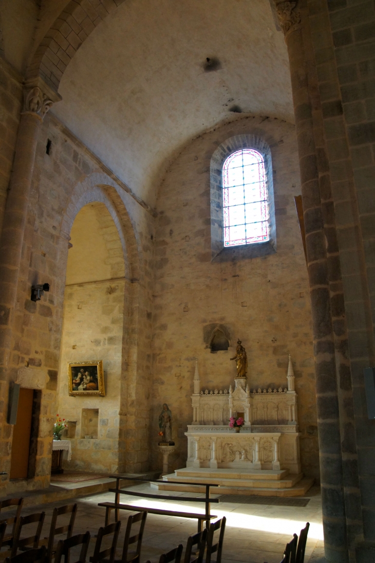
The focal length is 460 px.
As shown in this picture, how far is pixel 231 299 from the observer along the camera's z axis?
1245 cm

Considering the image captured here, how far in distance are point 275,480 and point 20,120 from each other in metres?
8.46

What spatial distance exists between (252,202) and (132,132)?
3.90 metres

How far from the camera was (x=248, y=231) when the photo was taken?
13234 millimetres

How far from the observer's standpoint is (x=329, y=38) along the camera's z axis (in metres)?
5.19

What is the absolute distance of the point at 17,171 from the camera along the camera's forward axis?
320 inches

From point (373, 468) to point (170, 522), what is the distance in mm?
3857

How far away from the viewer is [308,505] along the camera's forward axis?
7.84 m

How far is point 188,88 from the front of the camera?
1215cm

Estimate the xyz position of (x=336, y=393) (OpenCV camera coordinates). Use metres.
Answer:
(1.47, 1.10, 4.58)

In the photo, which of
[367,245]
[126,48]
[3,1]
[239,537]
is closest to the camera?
[367,245]

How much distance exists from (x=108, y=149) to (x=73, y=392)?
20.5ft

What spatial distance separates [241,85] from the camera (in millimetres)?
12172

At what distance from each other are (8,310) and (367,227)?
563 centimetres

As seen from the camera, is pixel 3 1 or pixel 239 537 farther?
pixel 3 1

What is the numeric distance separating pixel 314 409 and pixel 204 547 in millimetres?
8067

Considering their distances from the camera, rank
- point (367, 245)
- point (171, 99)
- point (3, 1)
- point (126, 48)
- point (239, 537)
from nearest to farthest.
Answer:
1. point (367, 245)
2. point (239, 537)
3. point (3, 1)
4. point (126, 48)
5. point (171, 99)

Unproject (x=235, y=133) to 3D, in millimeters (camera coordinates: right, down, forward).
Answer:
(1404, -4378, 13719)

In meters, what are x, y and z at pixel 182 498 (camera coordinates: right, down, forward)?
(-0.06, 2.48, 5.29)

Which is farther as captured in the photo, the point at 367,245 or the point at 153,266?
the point at 153,266

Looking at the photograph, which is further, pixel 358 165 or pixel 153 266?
pixel 153 266

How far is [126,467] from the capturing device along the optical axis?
1127 cm

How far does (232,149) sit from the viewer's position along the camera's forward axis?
14.1 meters
